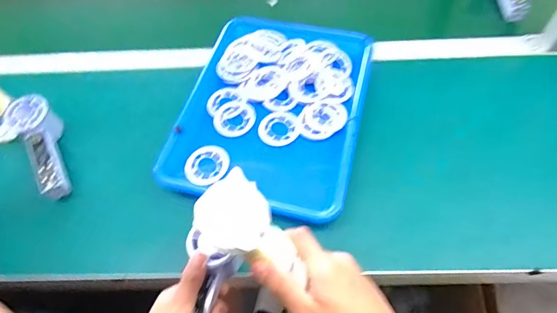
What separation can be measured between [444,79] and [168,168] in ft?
1.479

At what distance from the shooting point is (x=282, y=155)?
538 mm

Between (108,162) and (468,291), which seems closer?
(108,162)

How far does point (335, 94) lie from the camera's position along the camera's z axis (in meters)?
0.570

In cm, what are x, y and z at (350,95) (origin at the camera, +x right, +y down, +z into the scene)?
(10.8, -9.2, 57.2)

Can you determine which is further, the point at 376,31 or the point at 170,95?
the point at 376,31

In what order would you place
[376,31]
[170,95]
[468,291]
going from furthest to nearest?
[376,31], [468,291], [170,95]

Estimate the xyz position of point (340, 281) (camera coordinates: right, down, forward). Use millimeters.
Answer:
(51, 103, 312)

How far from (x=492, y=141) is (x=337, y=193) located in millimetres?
304

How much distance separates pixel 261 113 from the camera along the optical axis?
1.850ft

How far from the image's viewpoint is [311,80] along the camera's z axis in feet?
1.884

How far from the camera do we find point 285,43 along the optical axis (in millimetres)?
633

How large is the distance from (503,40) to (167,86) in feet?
1.920

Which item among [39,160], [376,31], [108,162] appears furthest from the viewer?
[376,31]

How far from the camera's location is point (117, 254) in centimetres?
53.6

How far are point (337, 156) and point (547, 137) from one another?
1.123 ft

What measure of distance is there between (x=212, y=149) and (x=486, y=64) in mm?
453

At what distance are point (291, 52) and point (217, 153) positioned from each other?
215 mm

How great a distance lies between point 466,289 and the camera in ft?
3.024

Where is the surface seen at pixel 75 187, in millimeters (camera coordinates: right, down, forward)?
(-279, 42, 519)

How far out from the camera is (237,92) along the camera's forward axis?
59.1cm

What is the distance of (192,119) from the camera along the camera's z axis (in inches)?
21.89

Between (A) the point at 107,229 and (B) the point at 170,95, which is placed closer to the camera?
(A) the point at 107,229
